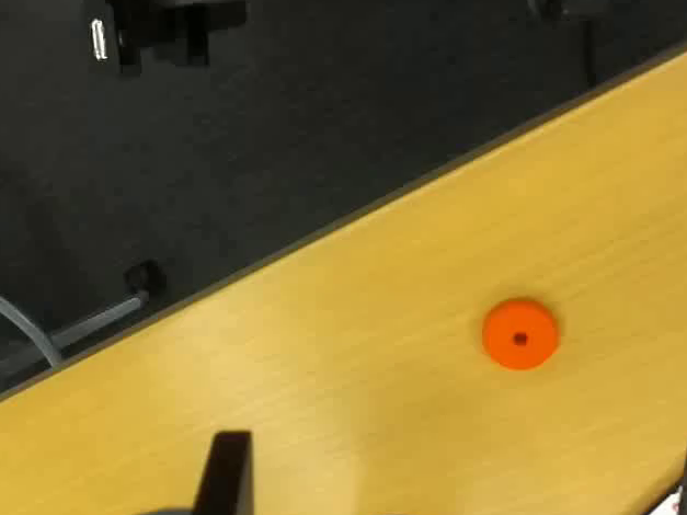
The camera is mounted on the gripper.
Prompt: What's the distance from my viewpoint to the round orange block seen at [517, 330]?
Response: The camera is 0.407m from the round orange block seen at [517, 330].

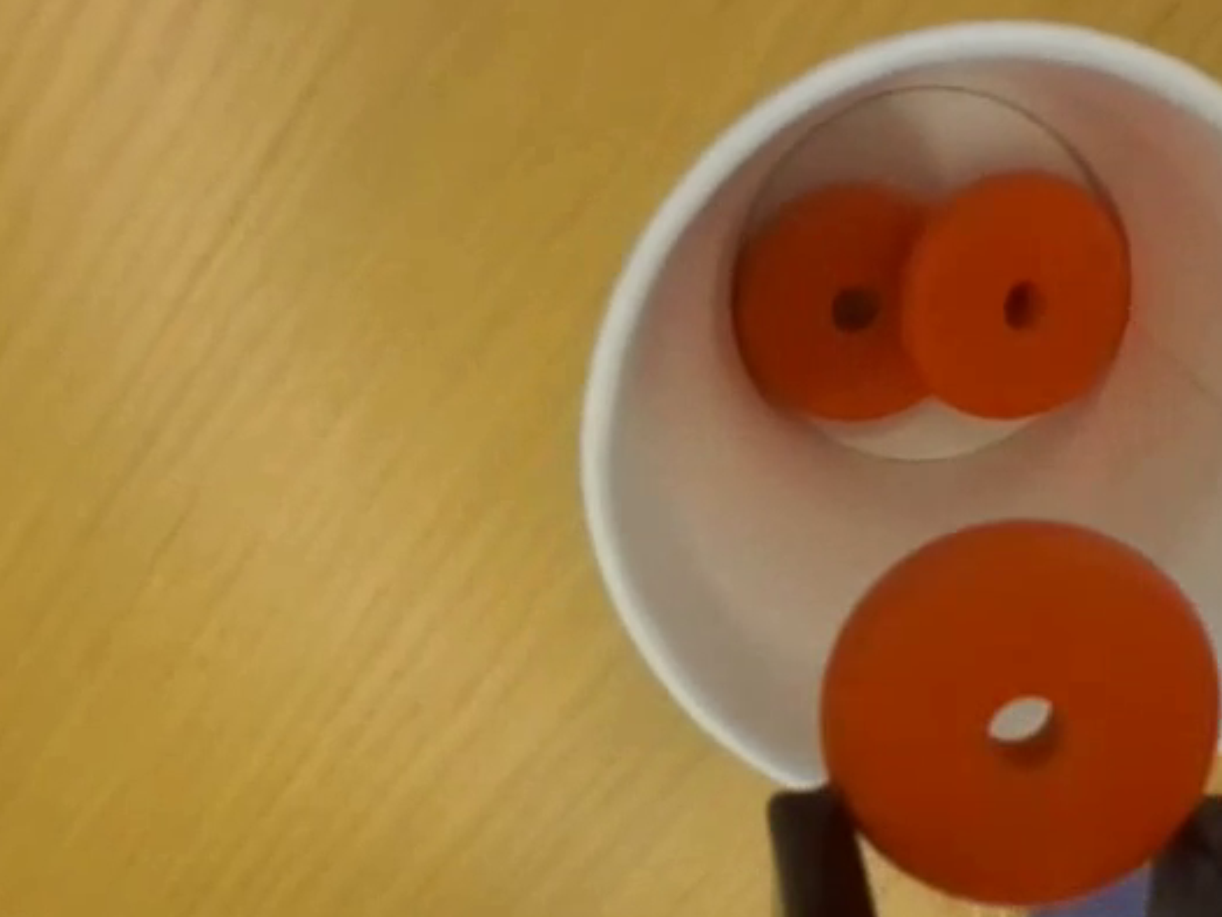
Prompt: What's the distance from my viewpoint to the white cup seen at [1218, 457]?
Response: The camera is 0.223m from the white cup seen at [1218, 457].

